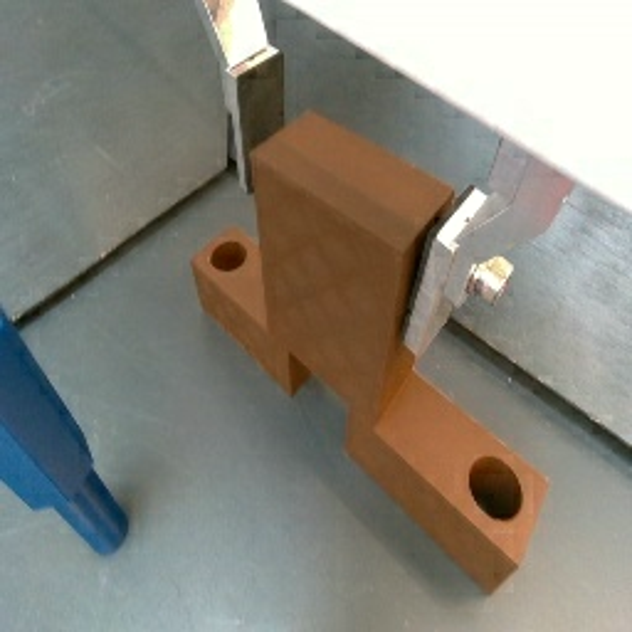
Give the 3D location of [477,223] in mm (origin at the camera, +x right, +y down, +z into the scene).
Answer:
(45, -19, 102)

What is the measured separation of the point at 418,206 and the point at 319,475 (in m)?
0.105

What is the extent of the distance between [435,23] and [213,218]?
0.741 feet

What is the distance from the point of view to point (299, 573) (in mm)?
156

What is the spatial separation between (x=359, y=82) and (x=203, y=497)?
0.206 metres

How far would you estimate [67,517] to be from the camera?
136mm

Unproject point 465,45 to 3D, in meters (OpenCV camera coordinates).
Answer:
(0.027, -0.035, 0.066)

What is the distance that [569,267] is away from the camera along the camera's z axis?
0.189 m

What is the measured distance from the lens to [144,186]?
262 millimetres

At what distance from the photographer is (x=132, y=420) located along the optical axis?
0.631ft

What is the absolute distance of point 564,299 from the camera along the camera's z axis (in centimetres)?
18.9

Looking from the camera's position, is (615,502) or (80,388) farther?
(80,388)

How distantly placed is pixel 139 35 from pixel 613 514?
33.8 cm

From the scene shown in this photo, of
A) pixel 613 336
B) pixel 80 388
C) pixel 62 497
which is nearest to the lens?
pixel 62 497

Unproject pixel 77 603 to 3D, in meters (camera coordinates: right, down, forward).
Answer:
(-0.091, 0.084, 0.151)

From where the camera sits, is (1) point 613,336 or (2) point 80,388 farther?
(2) point 80,388

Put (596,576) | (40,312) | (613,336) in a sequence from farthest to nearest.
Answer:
(40,312) → (613,336) → (596,576)

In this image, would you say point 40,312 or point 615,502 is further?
point 40,312

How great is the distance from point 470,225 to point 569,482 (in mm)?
128

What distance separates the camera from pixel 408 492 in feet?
0.520

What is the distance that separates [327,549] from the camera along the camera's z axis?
161 millimetres

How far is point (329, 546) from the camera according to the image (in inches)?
6.37

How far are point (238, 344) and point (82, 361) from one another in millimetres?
86
